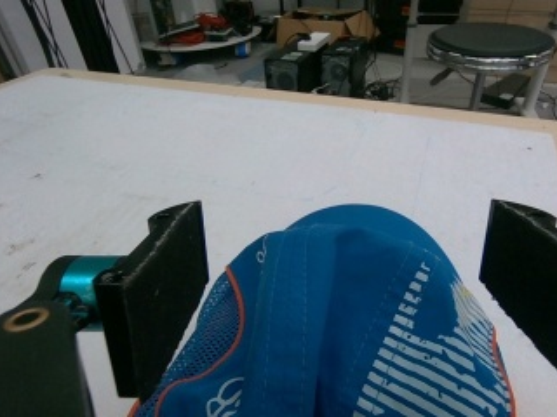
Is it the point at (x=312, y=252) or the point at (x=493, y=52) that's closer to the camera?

The point at (x=312, y=252), it seems.

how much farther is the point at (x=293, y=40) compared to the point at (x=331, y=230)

Approximately 66.7 inches.

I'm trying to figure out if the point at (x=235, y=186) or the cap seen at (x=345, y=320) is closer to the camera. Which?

It looks like the cap seen at (x=345, y=320) is nearer.

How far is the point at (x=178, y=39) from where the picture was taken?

About 119.0 inches.

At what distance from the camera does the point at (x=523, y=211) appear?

Close to 3.3 inches.

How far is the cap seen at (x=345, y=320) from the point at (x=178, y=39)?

Close to 130.4 inches.

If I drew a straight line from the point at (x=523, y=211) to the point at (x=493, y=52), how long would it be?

approx 39.5 inches

